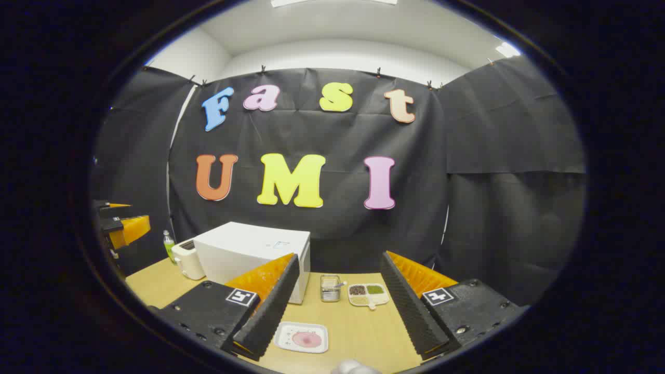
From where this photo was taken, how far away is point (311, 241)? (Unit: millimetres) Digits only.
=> 879
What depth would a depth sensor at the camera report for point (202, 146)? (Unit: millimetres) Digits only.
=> 802
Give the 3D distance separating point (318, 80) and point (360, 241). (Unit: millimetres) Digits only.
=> 1191
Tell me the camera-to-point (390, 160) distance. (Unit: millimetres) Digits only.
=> 883
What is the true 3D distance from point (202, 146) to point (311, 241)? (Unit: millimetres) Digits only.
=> 999
